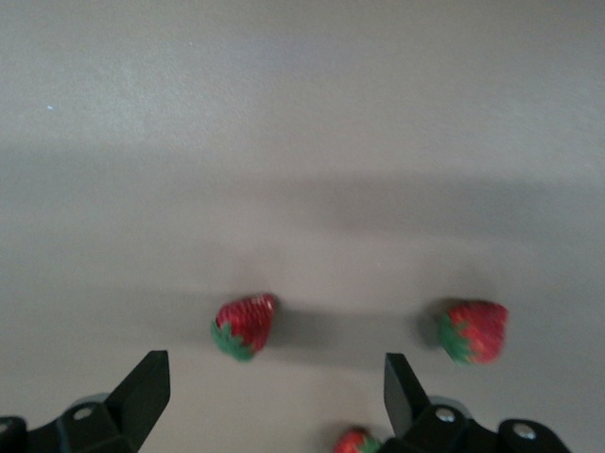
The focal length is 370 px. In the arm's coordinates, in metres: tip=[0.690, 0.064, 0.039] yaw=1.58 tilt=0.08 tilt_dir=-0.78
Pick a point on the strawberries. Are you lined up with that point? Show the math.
Strawberries: pixel (246, 325)
Where the gripper would land: (289, 319)
Error right in the picture ≈ -0.019 m
Error up in the picture ≈ 0.007 m
Picture right, in the arm's axes = (cos(yaw), sin(yaw)) = (cos(1.58), sin(1.58)) = (-0.009, 1.000)
Picture up, in the arm's axes = (-sin(yaw), cos(yaw)) = (-1.000, -0.009)
Move = error right × picture right + error up × picture up = -0.019 × (-0.009, 1.000) + 0.007 × (-1.000, -0.009) = (-0.007, -0.019) m
Goal = tip + move = (0.690, 0.064) + (-0.007, -0.019) = (0.683, 0.045) m
Length of the move = √((-0.007)² + (-0.019)²) = 0.02025 m
Lined up (within 0.02 m)? 0.02025 ≥ 0.02, so no
